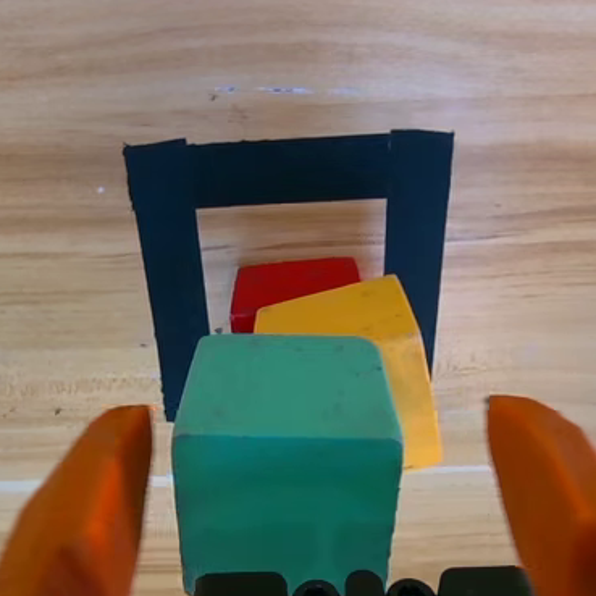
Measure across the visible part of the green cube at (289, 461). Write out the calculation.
True span ≈ 3.9 cm
Opposite edges: (173, 465), (403, 458)
Span in the image = √((403 − 173)² + (465 − 458)²) = 230 px
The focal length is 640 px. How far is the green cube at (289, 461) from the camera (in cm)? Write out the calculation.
Depth = focal length × true span ÷ span in the image = 640 × 3.9 ÷ 230 = 10.9 cm
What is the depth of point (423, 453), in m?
0.16
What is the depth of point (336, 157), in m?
0.20
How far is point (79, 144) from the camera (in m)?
0.20
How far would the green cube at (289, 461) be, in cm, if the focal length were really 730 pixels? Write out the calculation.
Depth = focal length × true span ÷ span in the image = 730 × 3.9 ÷ 230 = 12.4 cm
